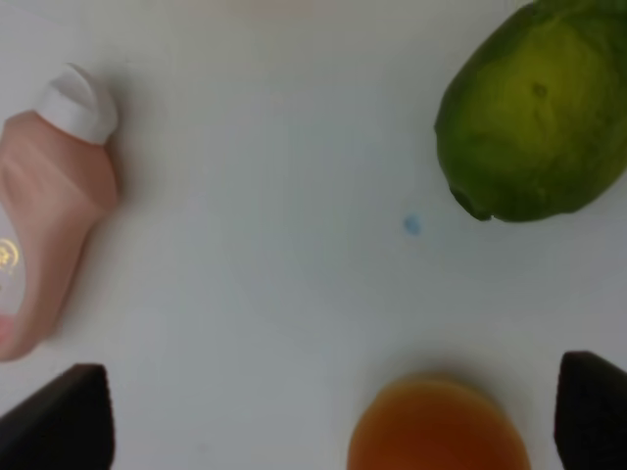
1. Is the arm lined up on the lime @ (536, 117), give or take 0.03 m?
Nope
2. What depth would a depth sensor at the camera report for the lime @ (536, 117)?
0.184 m
